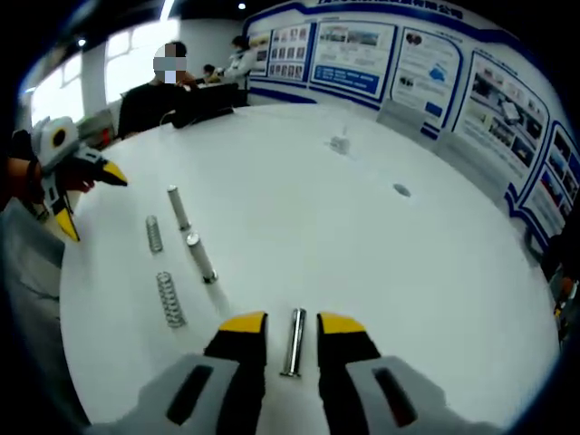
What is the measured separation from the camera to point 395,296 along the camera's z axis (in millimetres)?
171

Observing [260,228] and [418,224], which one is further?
[418,224]

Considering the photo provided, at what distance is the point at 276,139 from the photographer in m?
0.419

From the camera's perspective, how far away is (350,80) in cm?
175.7

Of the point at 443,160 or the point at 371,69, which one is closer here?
the point at 443,160

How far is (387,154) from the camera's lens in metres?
0.468

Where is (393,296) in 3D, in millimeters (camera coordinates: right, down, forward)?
(106, 76, 171)

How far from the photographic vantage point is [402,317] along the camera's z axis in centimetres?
15.4

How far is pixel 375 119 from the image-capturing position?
1.810m

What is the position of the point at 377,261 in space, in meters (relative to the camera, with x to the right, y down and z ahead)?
(0.097, 0.043, 0.203)

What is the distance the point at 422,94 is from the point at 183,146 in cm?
204.7

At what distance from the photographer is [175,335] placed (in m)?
0.119

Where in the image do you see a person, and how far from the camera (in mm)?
(159, 96), 669 mm

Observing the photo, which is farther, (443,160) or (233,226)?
(443,160)

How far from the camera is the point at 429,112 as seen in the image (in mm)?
1264

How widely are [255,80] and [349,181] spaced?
4.094m

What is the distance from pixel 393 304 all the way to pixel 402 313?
14mm

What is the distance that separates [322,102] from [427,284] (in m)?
2.727
